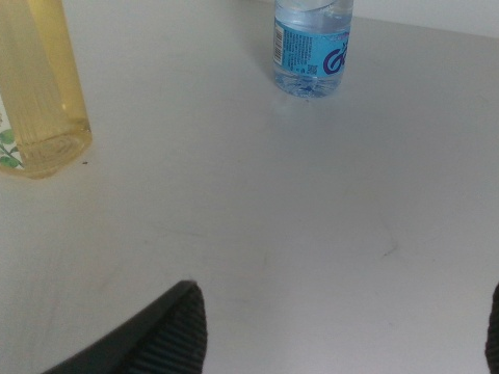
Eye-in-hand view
<question>What translation, sideways and vertical only, points the jaws at the bottle at column 312, row 21?</question>
<answer>1.7 cm left and 6.8 cm up</answer>
<question>Is the bottle at column 312, row 21 still farther away than 20 cm along the line the tool tip is pointing?</question>
<answer>Yes</answer>
